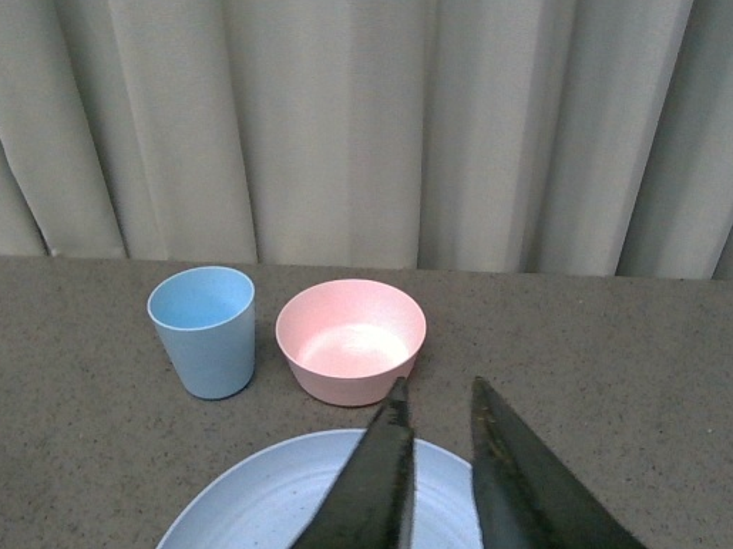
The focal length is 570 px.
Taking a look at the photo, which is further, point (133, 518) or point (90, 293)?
point (90, 293)

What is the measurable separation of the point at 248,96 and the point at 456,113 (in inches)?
7.65

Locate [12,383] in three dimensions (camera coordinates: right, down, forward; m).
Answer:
(-0.288, 0.088, 0.465)

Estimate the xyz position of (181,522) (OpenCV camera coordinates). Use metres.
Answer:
(-0.105, 0.142, 0.327)

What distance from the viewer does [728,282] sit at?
0.577m

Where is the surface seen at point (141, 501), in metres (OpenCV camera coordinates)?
(-0.147, 0.149, 0.376)

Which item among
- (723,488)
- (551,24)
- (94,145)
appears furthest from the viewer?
(94,145)

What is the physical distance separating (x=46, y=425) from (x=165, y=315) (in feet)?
0.401

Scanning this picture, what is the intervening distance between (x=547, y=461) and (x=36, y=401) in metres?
0.474

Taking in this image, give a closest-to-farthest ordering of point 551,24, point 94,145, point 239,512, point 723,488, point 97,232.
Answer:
point 239,512 → point 723,488 → point 551,24 → point 94,145 → point 97,232

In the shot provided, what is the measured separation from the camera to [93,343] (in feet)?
1.653

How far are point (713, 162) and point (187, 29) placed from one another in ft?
1.608

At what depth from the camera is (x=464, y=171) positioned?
556 millimetres

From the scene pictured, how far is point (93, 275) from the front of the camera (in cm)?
59.0

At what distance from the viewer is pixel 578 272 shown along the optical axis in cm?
61.0

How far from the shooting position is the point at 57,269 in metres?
0.598

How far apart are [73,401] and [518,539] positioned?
1.496 ft

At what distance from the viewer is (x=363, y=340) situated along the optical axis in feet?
1.628

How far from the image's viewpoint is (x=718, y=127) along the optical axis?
1.662ft

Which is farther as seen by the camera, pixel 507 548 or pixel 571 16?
pixel 571 16

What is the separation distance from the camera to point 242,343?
42.3 centimetres

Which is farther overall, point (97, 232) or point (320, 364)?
point (97, 232)
